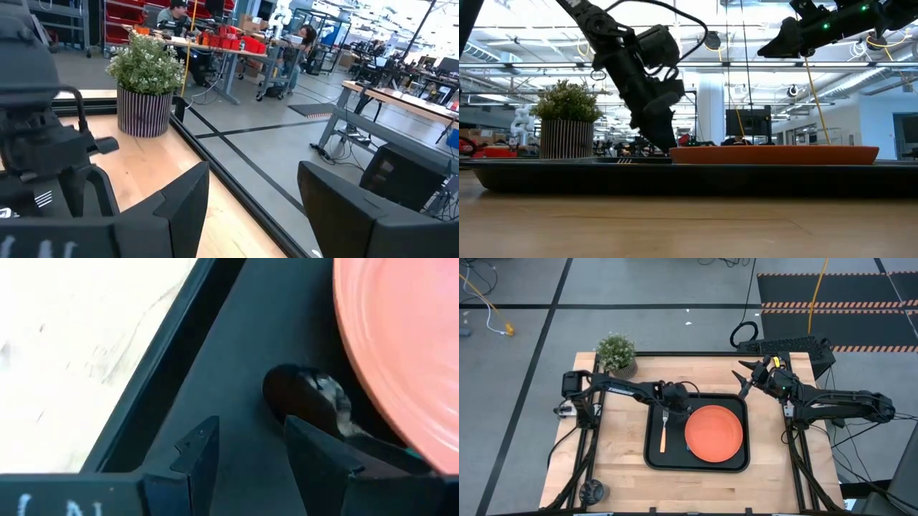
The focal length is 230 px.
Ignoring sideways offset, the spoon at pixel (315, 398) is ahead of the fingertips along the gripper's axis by 1cm.
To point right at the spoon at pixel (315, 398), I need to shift 3cm to the right and 1cm up.
